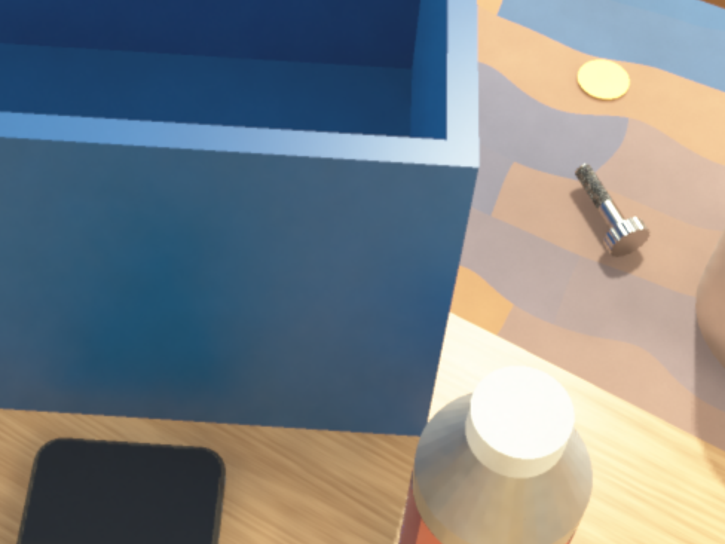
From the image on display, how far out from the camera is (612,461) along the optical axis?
0.51 metres

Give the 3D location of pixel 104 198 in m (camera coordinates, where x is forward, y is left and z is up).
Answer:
(0.389, 0.078, 0.022)

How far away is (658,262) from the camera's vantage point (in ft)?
1.85

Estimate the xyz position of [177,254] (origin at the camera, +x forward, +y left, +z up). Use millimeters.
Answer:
(412, 59, 5)

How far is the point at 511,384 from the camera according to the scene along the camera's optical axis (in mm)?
383

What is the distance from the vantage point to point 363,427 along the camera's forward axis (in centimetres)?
50.6

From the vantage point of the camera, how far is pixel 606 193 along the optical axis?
1.864 feet

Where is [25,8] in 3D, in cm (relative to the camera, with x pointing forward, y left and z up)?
(59.0, 15.5, 12.1)

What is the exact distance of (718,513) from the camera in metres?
0.50

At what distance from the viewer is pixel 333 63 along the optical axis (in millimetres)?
612

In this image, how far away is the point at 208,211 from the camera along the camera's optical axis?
39.2 centimetres

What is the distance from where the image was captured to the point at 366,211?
389 mm
